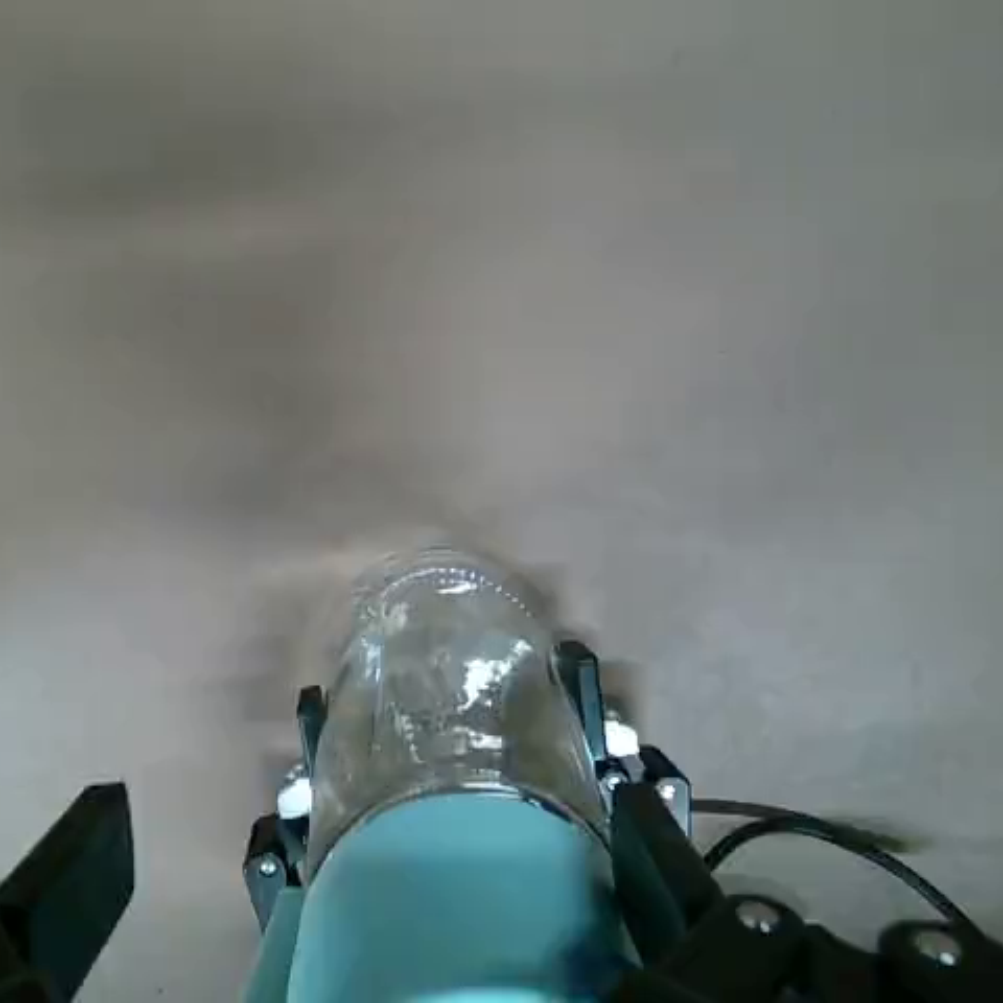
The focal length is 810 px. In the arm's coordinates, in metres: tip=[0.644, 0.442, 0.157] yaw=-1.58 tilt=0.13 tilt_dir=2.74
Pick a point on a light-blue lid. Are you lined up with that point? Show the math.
Light-blue lid: pixel (450, 901)
Where the gripper would land: (413, 585)
Gap right in the picture: about 0.015 m
Gap up in the picture: about -0.009 m
Picture right, in the arm's axes = (cos(yaw), sin(yaw)) = (cos(-1.58), sin(-1.58)) = (-0.009, -1.000)
Picture up, in the arm's axes = (-sin(yaw), cos(yaw)) = (1.000, -0.009)
Move = gap right * picture right + gap up * picture up = 0.015 * (-0.009, -1.000) + (-0.009) * (1.000, -0.009) = (-0.009, -0.015) m
New position = tip + move = (0.644, 0.442) + (-0.009, -0.015) = (0.635, 0.427) m
Distance to move = sqrt((-0.009)^2 + (-0.015)^2) = 0.017 m
Lined up (within 0.02 m)? 0.017 < 0.02, so yes
